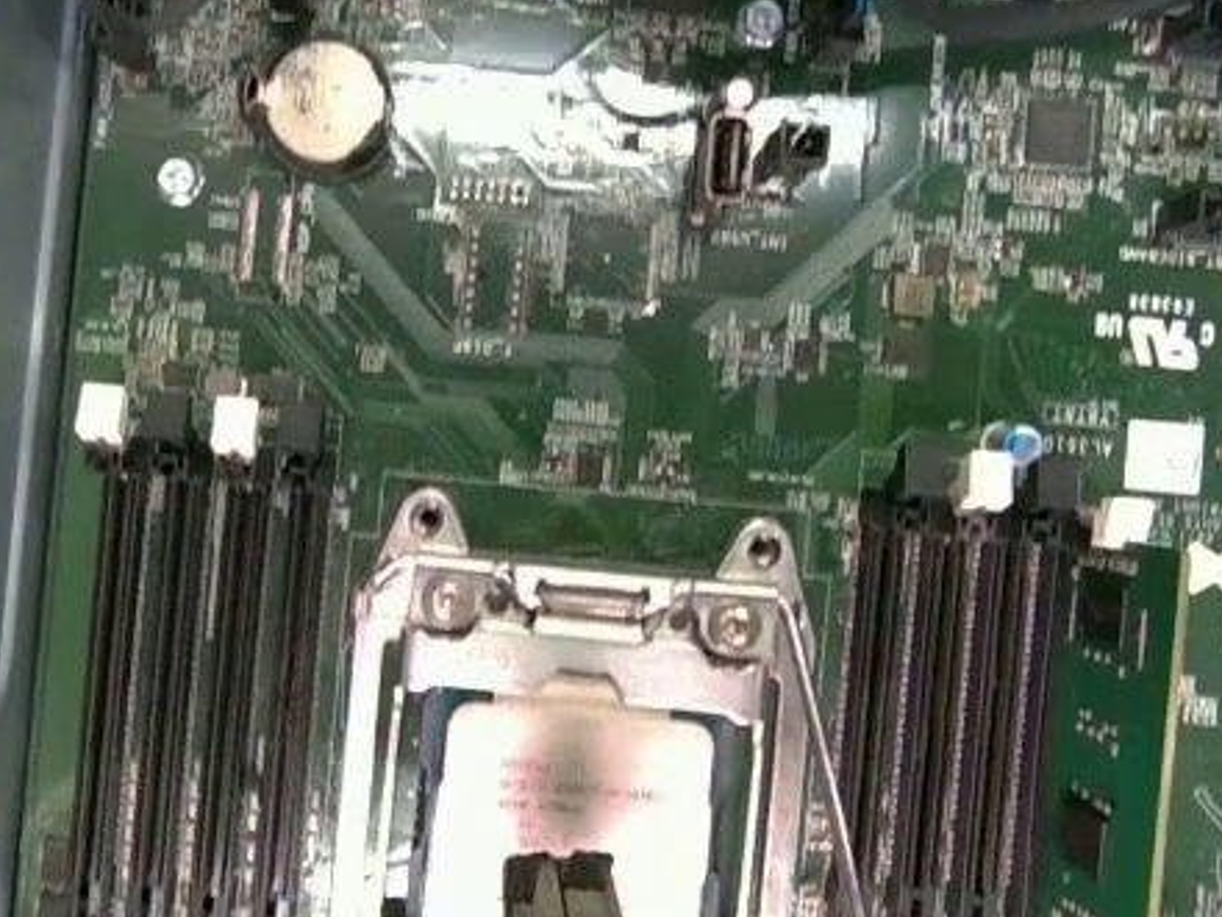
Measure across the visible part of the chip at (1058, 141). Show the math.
Actual size ≈ 1.2 cm
Edges: (1056, 168), (1062, 98)
Size in the image = √((1062 - 1056)² + (168 - 98)²) = 70 px
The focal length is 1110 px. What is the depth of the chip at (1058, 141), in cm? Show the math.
Depth = focal length · actual size / size in the image = 1110 · 1.2 / 70 = 19.0 cm
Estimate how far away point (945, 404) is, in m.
0.19
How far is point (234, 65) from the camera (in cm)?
18.6
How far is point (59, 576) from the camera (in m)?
0.18
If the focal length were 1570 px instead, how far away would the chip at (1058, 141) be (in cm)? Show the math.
Depth = focal length · actual size / size in the image = 1570 · 1.2 / 70 = 26.9 cm
